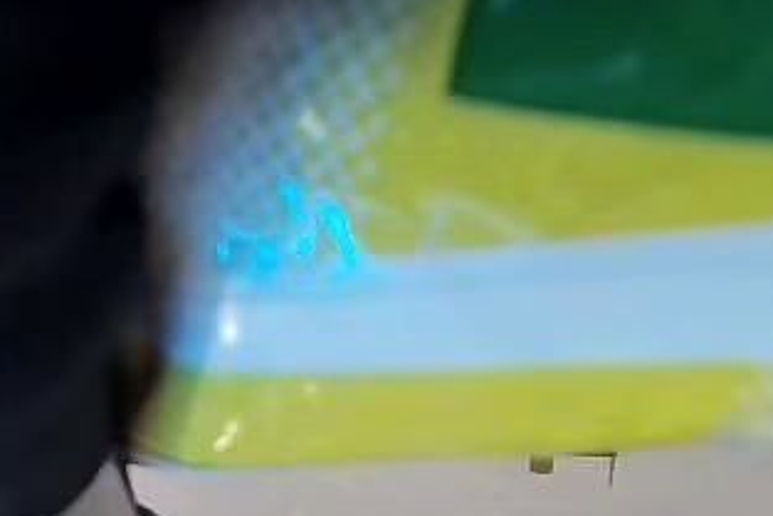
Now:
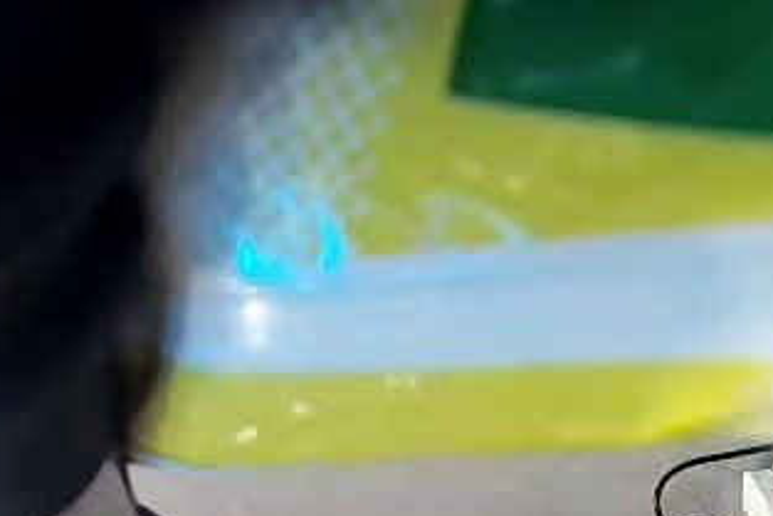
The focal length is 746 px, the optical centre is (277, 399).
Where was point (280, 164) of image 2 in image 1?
moved
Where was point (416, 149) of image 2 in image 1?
moved
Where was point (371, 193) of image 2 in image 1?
moved
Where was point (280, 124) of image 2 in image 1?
moved
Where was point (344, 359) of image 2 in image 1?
moved
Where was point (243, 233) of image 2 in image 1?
moved
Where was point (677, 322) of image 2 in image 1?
moved
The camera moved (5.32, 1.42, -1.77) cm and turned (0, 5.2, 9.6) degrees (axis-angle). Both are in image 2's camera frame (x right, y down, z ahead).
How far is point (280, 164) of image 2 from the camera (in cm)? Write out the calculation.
Match in image 1: it moved, so can't triangulate
Depth ≈ 6.3 cm
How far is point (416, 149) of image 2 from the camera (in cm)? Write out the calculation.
Match in image 1: it moved, so can't triangulate
Depth ≈ 6.1 cm
